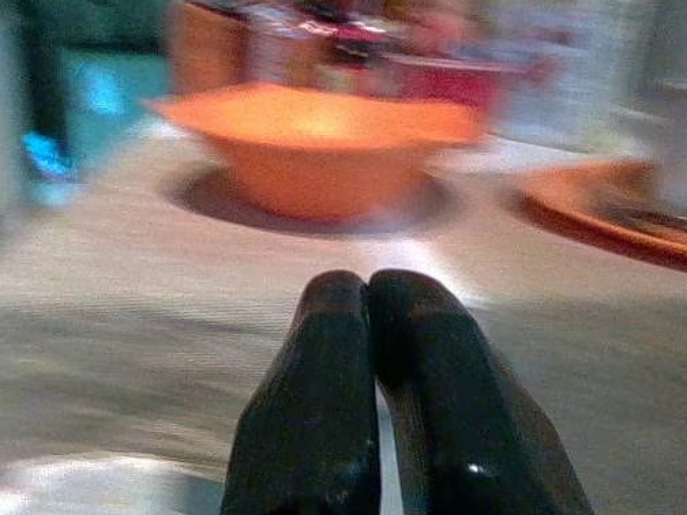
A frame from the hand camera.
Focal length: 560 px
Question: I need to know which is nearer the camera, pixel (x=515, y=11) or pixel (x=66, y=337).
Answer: pixel (x=66, y=337)

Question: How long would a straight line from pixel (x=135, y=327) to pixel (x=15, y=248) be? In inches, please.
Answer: 3.7

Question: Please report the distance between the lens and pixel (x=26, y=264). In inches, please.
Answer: 10.1

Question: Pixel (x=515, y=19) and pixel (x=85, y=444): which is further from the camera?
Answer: pixel (x=515, y=19)

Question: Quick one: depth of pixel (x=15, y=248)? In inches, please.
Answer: 10.8

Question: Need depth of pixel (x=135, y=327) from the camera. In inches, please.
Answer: 9.2

